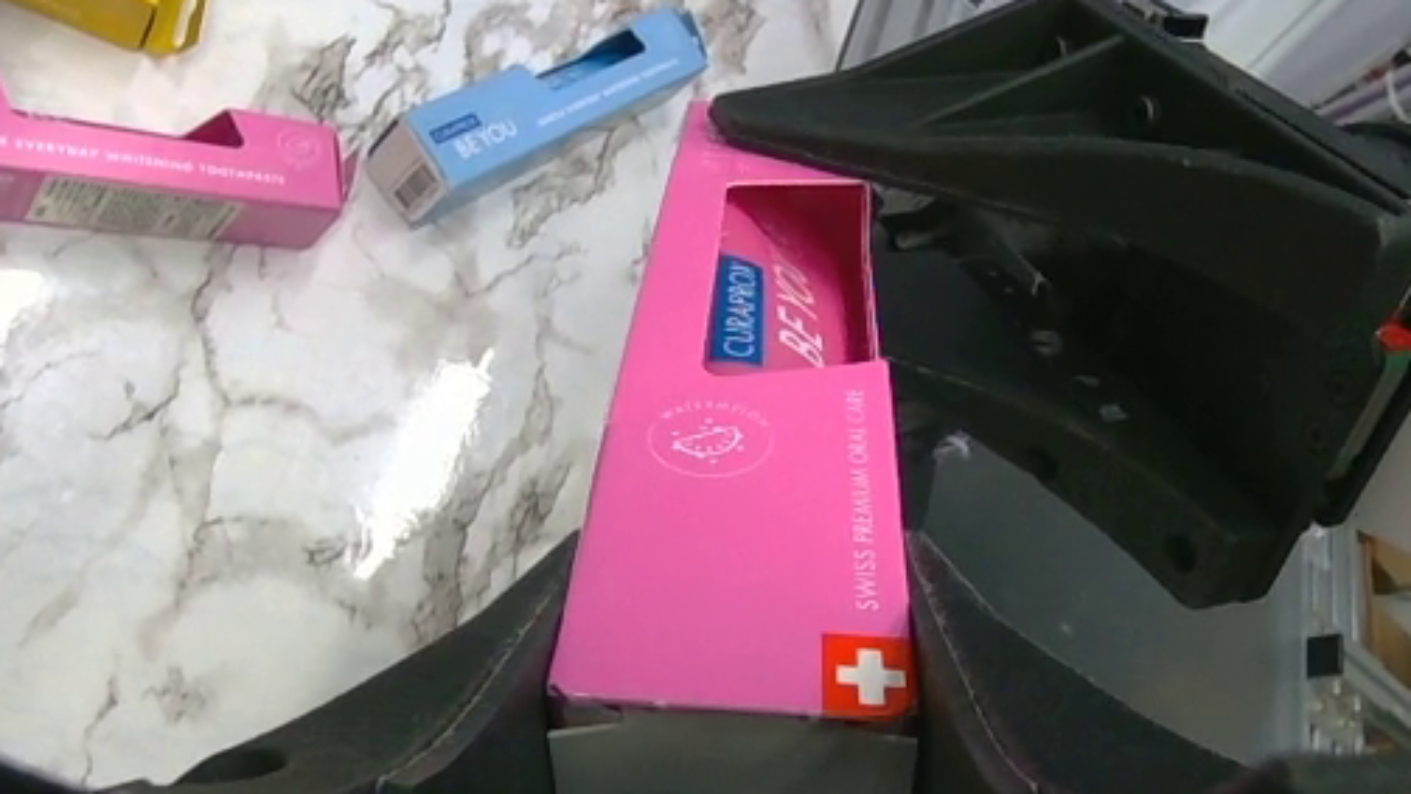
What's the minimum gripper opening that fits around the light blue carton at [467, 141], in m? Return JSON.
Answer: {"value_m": 0.035}
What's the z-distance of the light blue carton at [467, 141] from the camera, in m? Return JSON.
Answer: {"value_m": 0.405}
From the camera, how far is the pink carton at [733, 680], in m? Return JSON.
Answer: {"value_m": 0.106}
